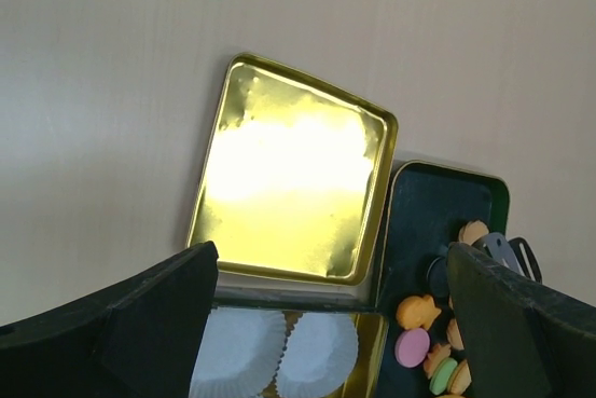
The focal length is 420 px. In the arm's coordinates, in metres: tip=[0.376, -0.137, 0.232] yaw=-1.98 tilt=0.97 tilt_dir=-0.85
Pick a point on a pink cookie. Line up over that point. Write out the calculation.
Pink cookie: pixel (413, 344)
Spot straight below the gripper: (196, 215)
Error right in the image ≈ 0.222 m
Error up in the image ≈ -0.150 m
Image right, in the arm's axes = (cos(yaw), sin(yaw)) = (cos(-1.98), sin(-1.98)) = (-0.398, -0.917)
Image up, in the arm's axes = (-sin(yaw), cos(yaw)) = (0.917, -0.398)
Move = error right × image right + error up × image up = 0.222 × (-0.398, -0.917) + (-0.150) × (0.917, -0.398) = (-0.226, -0.144) m
Target = tip + move = (0.376, -0.137) + (-0.226, -0.144) = (0.150, -0.281) m
Distance to move = √((-0.226)² + (-0.144)²) = 0.268 m
Lined up before the move (within 0.02 m)? 0.268 ≥ 0.02, so no
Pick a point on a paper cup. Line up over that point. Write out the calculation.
Paper cup: pixel (319, 357)
Spot straight below the gripper: (196, 215)
Error right in the image ≈ 0.107 m
Error up in the image ≈ -0.138 m
Image right, in the arm's axes = (cos(yaw), sin(yaw)) = (cos(-1.98), sin(-1.98)) = (-0.398, -0.917)
Image up, in the arm's axes = (-sin(yaw), cos(yaw)) = (0.917, -0.398)
Move = error right × image right + error up × image up = 0.107 × (-0.398, -0.917) + (-0.138) × (0.917, -0.398) = (-0.169, -0.043) m
Target = tip + move = (0.376, -0.137) + (-0.169, -0.043) = (0.207, -0.180) m
Distance to move = √((-0.169)² + (-0.043)²) = 0.174 m
Lined up before the move (within 0.02 m)? 0.174 ≥ 0.02, so no
